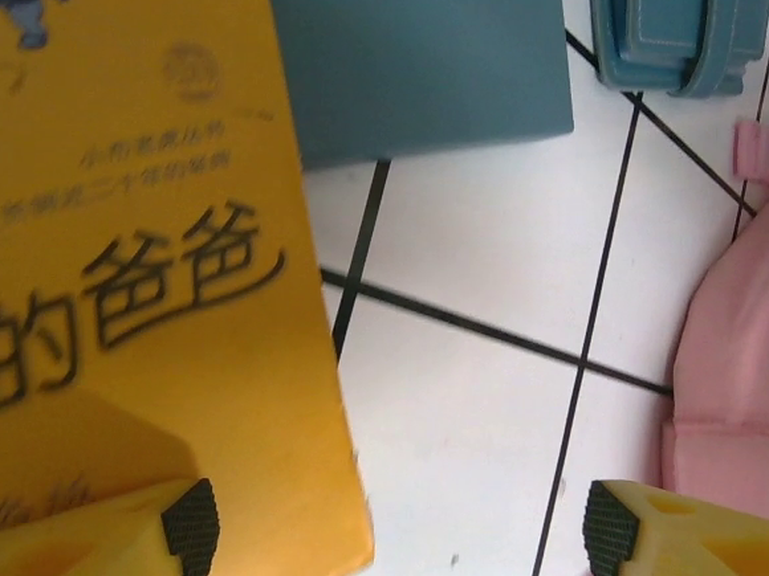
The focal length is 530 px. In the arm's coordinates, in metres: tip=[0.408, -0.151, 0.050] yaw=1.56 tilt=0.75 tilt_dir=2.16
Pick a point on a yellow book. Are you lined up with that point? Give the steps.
Yellow book: at (151, 347)
Going straight down, the gripper lands at: (339, 471)
Offset right in the picture ≈ -0.035 m
Offset up in the picture ≈ 0.030 m
Picture right, in the arm's axes = (cos(yaw), sin(yaw)) = (cos(1.56), sin(1.56)) = (0.011, 1.000)
Picture up, in the arm's axes = (-sin(yaw), cos(yaw)) = (-1.000, 0.011)
Move = offset right × picture right + offset up × picture up = -0.035 × (0.011, 1.000) + 0.030 × (-1.000, 0.011) = (-0.030, -0.035) m
Target = tip + move = (0.408, -0.151) + (-0.030, -0.035) = (0.378, -0.186) m
Distance to move = √((-0.030)² + (-0.035)²) = 0.046 m
Lined up (within 0.02 m)? 0.046 ≥ 0.02, so no
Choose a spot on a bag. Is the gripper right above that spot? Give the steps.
Bag: at (688, 45)
Going straight down, the gripper lands at: (339, 471)
Offset right in the picture ≈ 0.143 m
Offset up in the picture ≈ 0.124 m
Picture right, in the arm's axes = (cos(yaw), sin(yaw)) = (cos(1.56), sin(1.56)) = (0.011, 1.000)
Picture up, in the arm's axes = (-sin(yaw), cos(yaw)) = (-1.000, 0.011)
Move = offset right × picture right + offset up × picture up = 0.143 × (0.011, 1.000) + 0.124 × (-1.000, 0.011) = (-0.122, 0.144) m
Target = tip + move = (0.408, -0.151) + (-0.122, 0.144) = (0.286, -0.007) m
Distance to move = √((-0.122)² + 0.144²) = 0.189 m
Lined up (within 0.02 m)? 0.189 ≥ 0.02, so no
